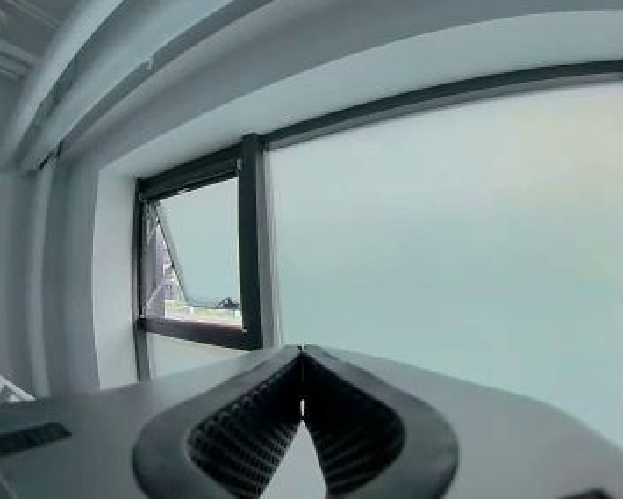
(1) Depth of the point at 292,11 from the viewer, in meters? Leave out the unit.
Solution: 0.67
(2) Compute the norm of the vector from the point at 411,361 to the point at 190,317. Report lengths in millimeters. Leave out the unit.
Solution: 1281
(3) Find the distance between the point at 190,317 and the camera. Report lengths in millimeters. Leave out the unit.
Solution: 1562
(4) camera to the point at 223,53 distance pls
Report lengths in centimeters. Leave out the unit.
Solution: 82
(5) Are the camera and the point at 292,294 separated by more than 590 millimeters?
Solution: yes
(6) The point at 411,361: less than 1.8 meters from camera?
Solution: yes
